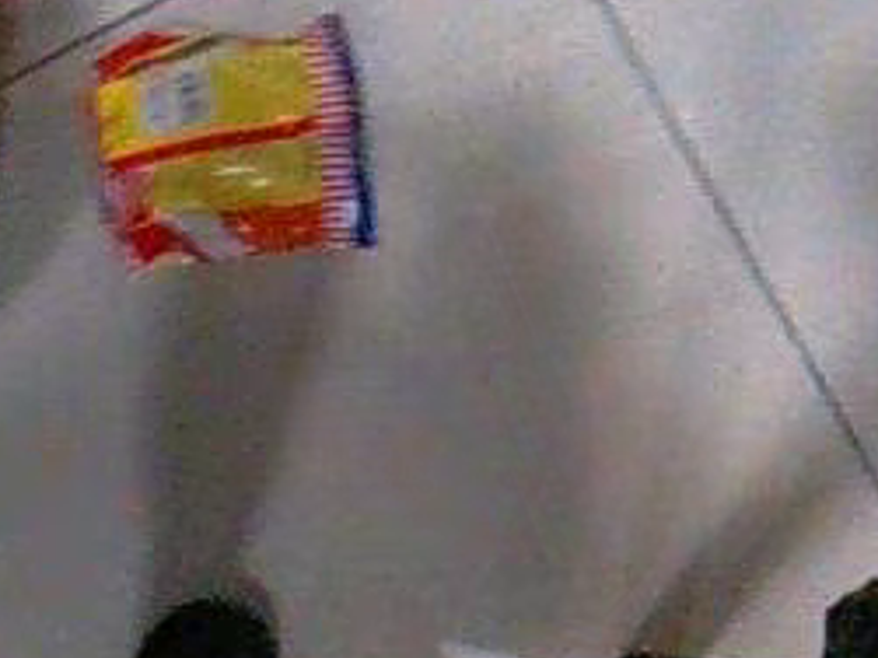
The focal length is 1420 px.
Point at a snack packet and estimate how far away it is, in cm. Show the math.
Position in the image: (222, 134)
Edge pixels: (99, 155), (360, 129)
Size in the image = sqrt((360 - 99)**2 + (155 - 129)**2) = 262 px
Real size ~ 11.1 cm
Depth = focal length * real size / size in the image = 1420 * 11.1 / 262 = 60.2 cm
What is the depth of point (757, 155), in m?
0.621
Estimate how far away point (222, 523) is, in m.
0.612
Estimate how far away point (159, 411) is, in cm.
61.4
